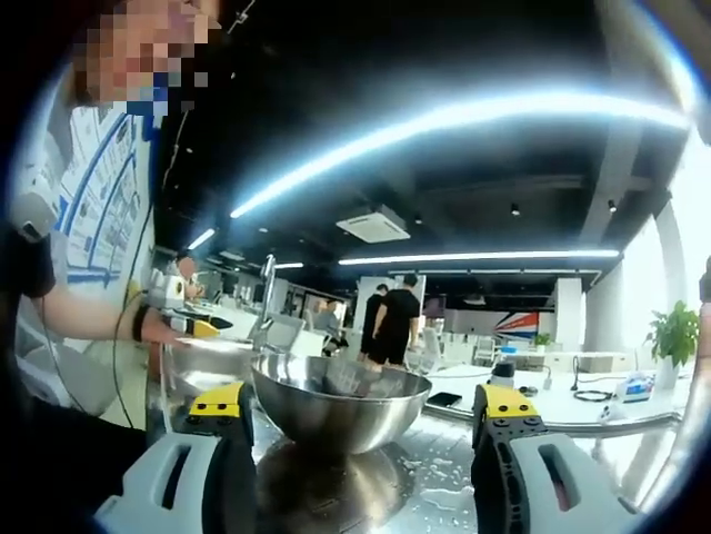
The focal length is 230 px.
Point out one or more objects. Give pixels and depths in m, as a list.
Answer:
- round shiny steel bowl (339, 403): 0.156 m

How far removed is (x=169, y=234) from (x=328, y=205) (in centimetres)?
470.6

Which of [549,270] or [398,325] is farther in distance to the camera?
[549,270]

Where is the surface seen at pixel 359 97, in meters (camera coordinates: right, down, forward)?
(-0.055, -1.537, 1.624)

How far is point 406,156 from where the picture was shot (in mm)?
2269

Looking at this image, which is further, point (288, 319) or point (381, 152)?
point (381, 152)

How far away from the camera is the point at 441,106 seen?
1.566 m

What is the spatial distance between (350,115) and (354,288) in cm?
392.9

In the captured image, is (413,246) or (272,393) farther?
(413,246)

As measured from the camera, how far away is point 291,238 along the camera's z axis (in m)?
4.647

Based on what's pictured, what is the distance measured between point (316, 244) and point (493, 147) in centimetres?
376.2

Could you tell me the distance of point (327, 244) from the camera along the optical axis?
4668 millimetres

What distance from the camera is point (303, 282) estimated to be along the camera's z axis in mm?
5803

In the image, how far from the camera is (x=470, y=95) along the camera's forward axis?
1368mm

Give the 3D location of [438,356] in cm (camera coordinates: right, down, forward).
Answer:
(74.9, 85.0, 224.5)

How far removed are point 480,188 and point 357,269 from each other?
3409 millimetres

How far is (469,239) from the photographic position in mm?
3645

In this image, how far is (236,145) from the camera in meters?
2.248
